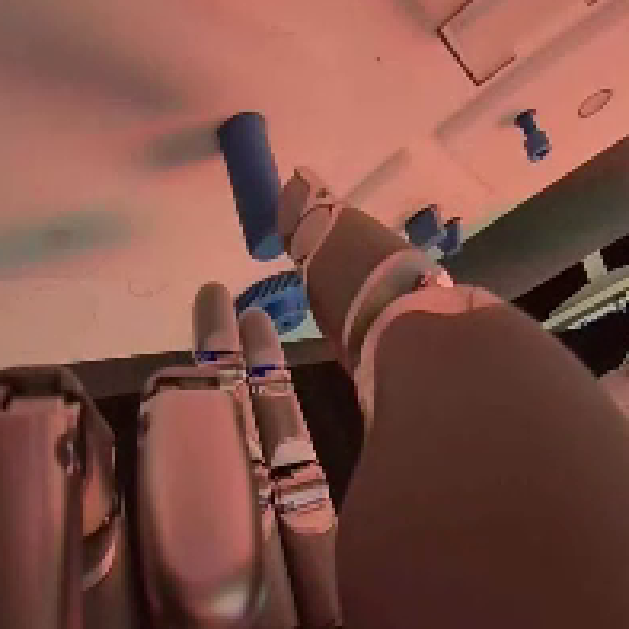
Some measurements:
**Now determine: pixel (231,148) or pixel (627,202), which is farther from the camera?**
pixel (627,202)

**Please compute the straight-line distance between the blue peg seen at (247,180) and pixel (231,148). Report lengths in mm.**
13 mm

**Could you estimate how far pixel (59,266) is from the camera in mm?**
178 mm

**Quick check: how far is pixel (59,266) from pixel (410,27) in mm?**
164 mm

